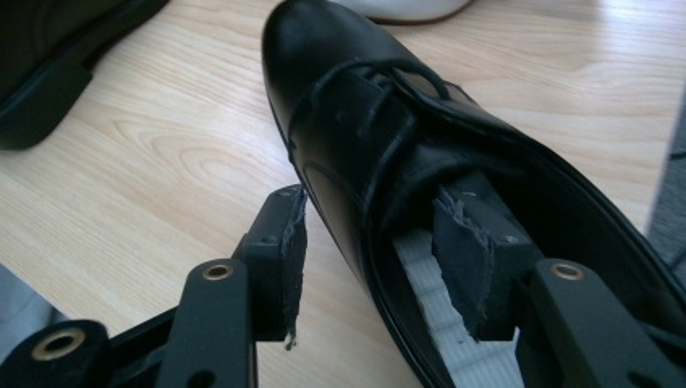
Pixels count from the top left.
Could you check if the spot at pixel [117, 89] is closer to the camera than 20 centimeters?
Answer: no
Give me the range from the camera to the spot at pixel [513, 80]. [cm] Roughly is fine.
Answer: about 22 centimeters
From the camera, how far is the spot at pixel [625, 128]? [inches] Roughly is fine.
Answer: about 8 inches
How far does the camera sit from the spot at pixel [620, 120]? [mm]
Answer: about 196 millimeters
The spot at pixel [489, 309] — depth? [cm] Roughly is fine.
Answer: about 8 centimeters
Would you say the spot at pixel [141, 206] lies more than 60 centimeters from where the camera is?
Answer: no
